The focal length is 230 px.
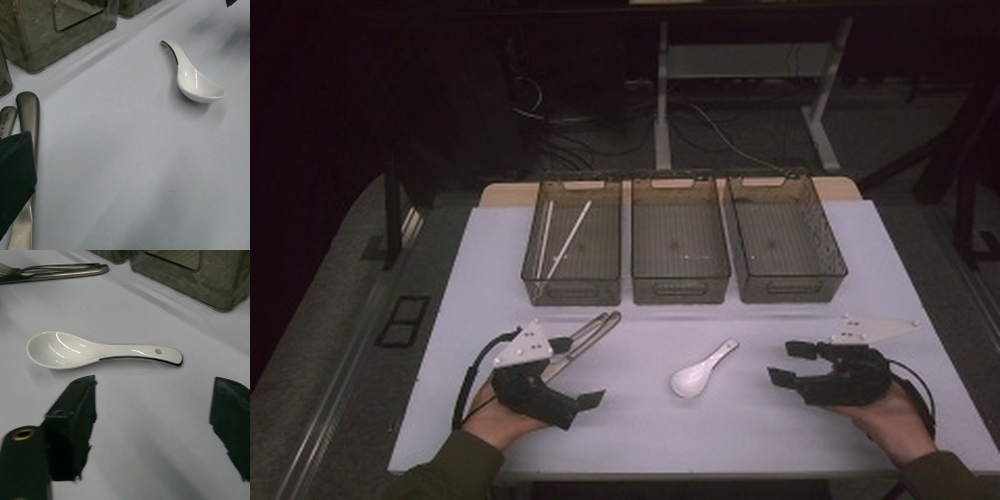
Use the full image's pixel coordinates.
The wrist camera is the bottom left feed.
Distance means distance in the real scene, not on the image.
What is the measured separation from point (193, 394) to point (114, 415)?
0.198ft

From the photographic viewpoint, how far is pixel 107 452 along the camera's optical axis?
152 mm

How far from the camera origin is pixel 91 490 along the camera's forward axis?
0.458 feet

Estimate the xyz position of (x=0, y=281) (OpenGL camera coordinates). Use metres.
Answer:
(-0.183, 0.137, -0.335)

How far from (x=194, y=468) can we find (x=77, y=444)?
0.296 feet

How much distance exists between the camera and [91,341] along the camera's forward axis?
22.4cm

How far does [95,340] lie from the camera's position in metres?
0.223

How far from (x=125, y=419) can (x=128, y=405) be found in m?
0.011

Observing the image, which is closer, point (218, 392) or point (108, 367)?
point (218, 392)

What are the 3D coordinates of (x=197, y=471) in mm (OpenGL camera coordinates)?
(43, -57, -133)

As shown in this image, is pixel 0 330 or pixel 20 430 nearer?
pixel 20 430

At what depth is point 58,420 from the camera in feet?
0.222

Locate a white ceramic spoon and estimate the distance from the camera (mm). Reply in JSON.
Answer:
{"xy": [88, 352], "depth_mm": 208}

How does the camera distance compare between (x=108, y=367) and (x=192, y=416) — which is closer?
(x=192, y=416)

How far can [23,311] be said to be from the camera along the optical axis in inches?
11.10

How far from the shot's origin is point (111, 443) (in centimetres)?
15.5

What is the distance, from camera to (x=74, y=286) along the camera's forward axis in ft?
0.971

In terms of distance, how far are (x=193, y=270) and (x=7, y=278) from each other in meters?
0.274
